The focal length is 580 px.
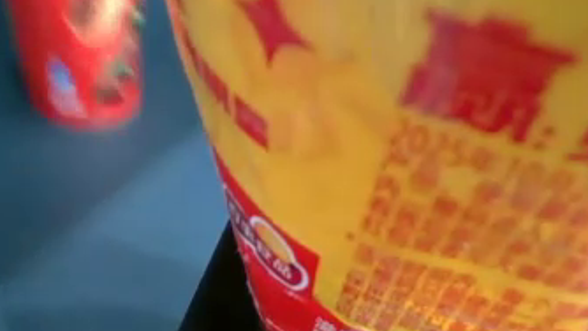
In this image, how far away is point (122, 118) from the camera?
1.083 feet

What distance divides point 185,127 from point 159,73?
5.0 cm

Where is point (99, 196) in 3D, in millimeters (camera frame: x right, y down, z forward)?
(-98, 16, 294)

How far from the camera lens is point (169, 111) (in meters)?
0.347

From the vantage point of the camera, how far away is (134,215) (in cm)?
29.0

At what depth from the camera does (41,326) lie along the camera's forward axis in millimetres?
240

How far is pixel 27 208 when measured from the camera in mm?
279

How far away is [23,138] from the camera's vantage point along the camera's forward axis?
308 mm

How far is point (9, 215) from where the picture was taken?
274 millimetres

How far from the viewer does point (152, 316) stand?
255mm

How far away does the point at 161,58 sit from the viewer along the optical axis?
0.379m

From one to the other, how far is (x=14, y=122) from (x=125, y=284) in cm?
11.7

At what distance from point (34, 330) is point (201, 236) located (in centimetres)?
8.8

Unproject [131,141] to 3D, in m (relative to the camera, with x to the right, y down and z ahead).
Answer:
(-0.090, -0.013, 0.325)

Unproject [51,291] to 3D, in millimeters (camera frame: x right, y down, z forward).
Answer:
(-106, 56, 252)
